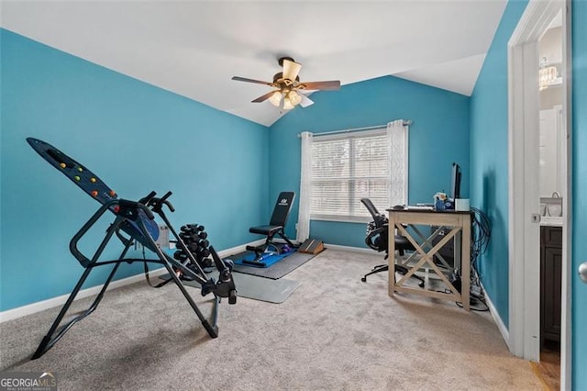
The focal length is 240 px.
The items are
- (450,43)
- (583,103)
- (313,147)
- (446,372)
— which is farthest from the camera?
(313,147)

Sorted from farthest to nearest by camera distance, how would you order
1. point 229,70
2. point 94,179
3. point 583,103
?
point 229,70
point 94,179
point 583,103

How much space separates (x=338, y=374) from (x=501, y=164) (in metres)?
1.96

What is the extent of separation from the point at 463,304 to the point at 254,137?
167 inches

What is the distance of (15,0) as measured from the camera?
176cm

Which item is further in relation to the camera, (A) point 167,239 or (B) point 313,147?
(B) point 313,147

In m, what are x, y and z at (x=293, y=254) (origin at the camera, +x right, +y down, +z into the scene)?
(-0.01, 1.04, 4.14)

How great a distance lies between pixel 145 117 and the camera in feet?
9.93

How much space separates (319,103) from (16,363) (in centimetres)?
490

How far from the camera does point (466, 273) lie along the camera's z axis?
2.18 m

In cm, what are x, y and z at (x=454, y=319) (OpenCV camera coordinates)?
(139, 107, 204)

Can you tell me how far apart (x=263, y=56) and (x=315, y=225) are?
3175 millimetres

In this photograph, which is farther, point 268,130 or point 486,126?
point 268,130

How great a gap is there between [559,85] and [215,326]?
12.6 ft

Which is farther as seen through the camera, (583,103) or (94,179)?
(94,179)

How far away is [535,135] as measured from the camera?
1522 mm

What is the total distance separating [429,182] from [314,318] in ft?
9.84

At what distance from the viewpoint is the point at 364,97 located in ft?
14.1

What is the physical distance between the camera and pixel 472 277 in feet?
8.97

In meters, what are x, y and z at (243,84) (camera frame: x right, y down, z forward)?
(-0.69, -1.52, 3.24)

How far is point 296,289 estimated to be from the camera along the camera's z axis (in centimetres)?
267

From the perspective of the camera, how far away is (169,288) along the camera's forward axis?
271 cm

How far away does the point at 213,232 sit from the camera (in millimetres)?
3982
